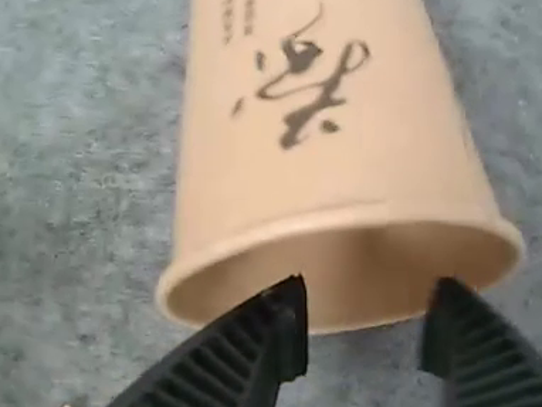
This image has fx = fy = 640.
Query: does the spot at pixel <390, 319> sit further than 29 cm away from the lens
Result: No.
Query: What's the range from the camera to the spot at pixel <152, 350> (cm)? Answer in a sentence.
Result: Relative to the camera, the spot at pixel <152, 350> sits at a depth of 17.3 cm.
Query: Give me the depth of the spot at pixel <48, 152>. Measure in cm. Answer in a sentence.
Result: Looking through the camera, the spot at pixel <48, 152> is about 19.0 cm away.
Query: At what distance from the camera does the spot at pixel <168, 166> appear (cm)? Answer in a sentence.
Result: The depth of the spot at pixel <168, 166> is 18.8 cm.
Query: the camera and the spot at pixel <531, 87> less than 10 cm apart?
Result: No.
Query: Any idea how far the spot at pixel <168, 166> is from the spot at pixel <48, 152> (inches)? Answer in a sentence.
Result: Between the spot at pixel <168, 166> and the spot at pixel <48, 152>, the distance is 1.3 in.
